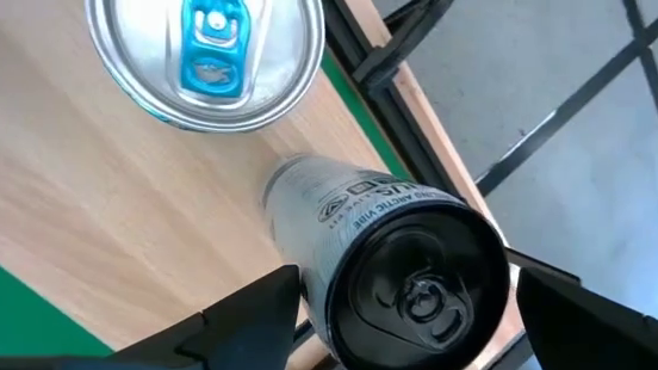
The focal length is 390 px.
(1) If a cursor that belongs on the black-topped can at pixel x=397, y=251 sat on the blue-and-silver can at pixel x=211, y=60 instead, which way would it be off, left or right?
Solution: left
(2) If the blue-and-silver can at pixel x=211, y=60 were spun around to face directly toward the black-topped can at pixel x=397, y=251, which side of the picture would it be facing, left or right?
Solution: right
(3) Would `dist(the black-topped can at pixel x=397, y=251) < dist(the blue-and-silver can at pixel x=211, y=60)` evaluate to true, with dist measured from the camera?
Solution: yes
